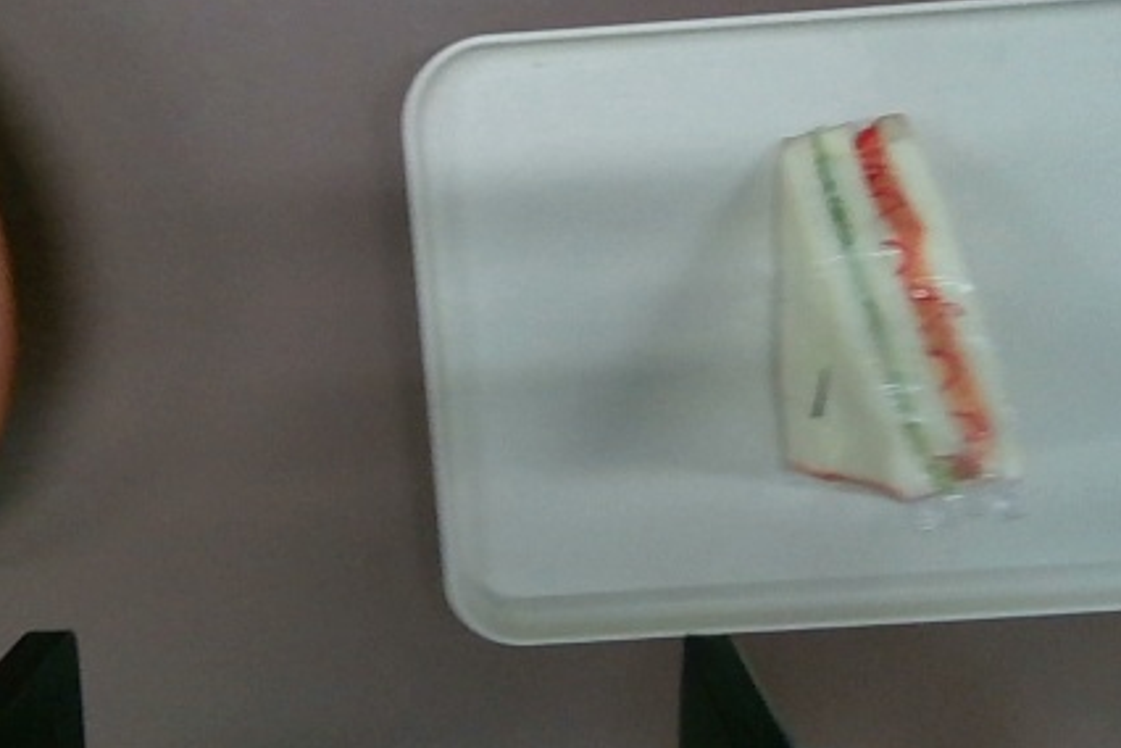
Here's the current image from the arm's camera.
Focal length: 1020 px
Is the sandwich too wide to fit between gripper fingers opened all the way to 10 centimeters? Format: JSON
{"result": false}
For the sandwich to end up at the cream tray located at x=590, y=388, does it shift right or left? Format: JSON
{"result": "left"}
